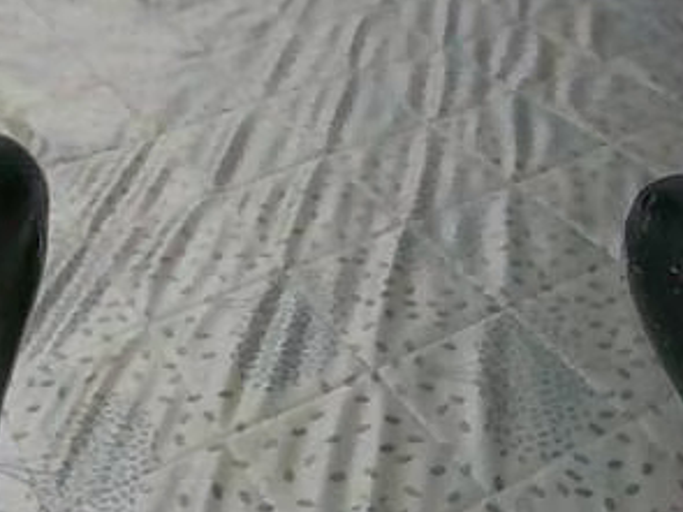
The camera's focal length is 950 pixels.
<question>The spot at pixel (505, 98) vs the spot at pixel (473, 269): how much deeper into the scene is the first?</question>
<answer>15.3 cm.</answer>
<question>what is distance of the spot at pixel (454, 378) to the camera</question>
<answer>54.3 cm.</answer>
<question>Has the spot at pixel (98, 313) got more than 110 cm of space between it and the camera? Answer yes or no.</question>
<answer>No.</answer>
<question>Determine whether the spot at pixel (424, 404) is positioned farther from the camera than the spot at pixel (461, 123). Answer yes or no.</question>
<answer>No.</answer>
<question>Please estimate how far the spot at pixel (461, 123) lies from the spot at pixel (119, 1).</question>
<answer>38.2 cm.</answer>
<question>What is the distance between the camera and the spot at pixel (119, 1)?</question>
<answer>89.4 cm.</answer>
